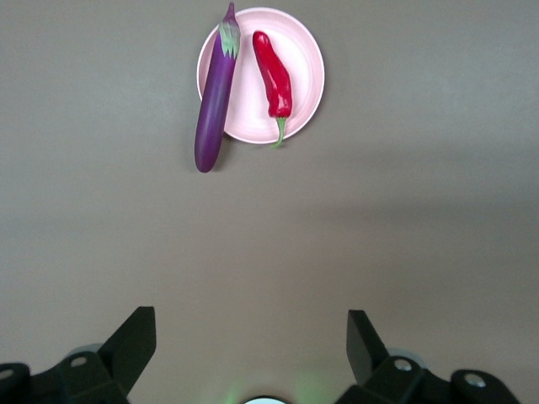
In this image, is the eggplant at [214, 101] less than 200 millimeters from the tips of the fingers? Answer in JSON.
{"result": false}
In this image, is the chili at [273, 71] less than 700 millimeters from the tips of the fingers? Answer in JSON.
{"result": true}
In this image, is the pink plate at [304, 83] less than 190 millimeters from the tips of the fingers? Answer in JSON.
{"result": false}
